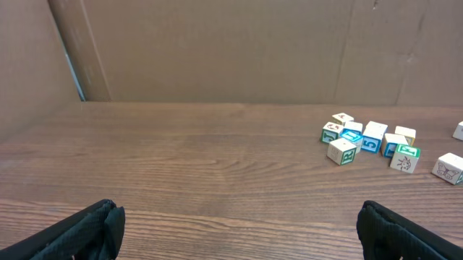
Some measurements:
Query: Before grasping the blue-edged cube located at x=349, y=136, should you move the gripper right?
Result: Yes
Query: Before grasping the white cube located at x=407, y=132, should you move the gripper right?
Result: Yes
Query: What depth would a depth sensor at the camera report for the white cube located at x=407, y=132, in mm? Answer in a sentence.
Result: Relative to the camera, the white cube located at x=407, y=132 sits at a depth of 406 millimetres.
